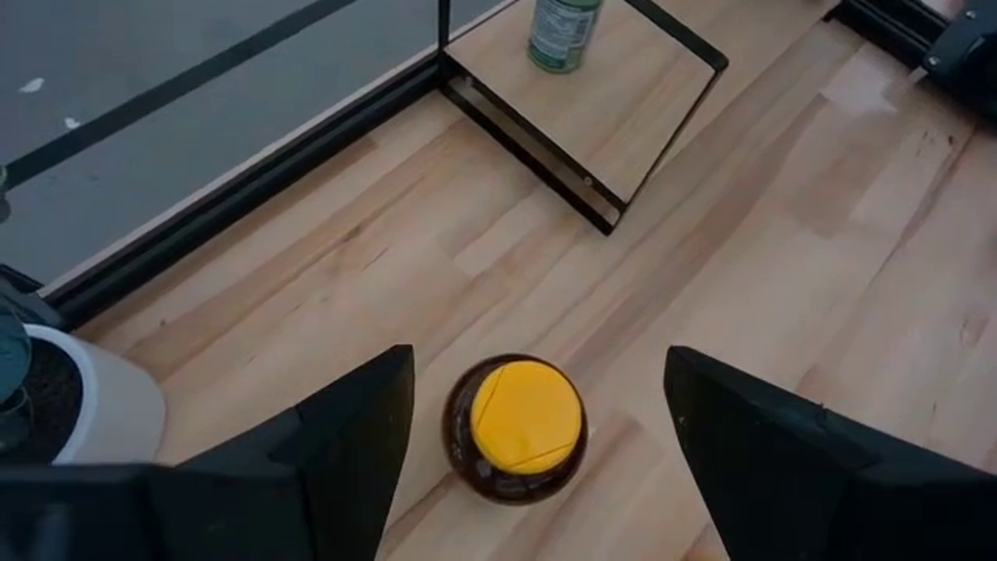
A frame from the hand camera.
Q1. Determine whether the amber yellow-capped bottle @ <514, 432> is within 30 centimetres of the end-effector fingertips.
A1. Yes

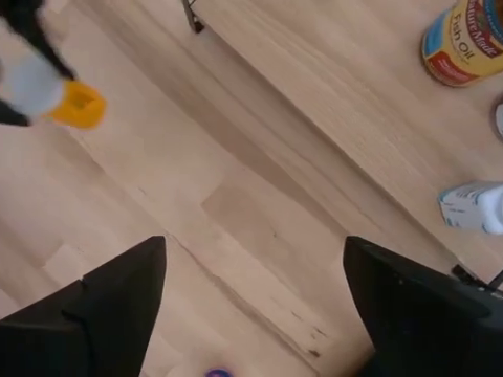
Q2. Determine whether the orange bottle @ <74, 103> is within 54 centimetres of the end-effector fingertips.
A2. Yes

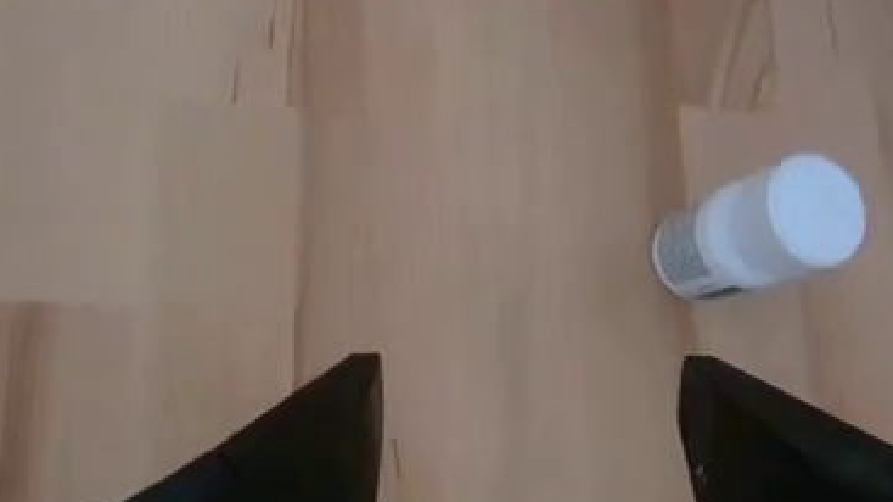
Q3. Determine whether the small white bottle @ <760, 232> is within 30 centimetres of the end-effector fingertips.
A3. Yes

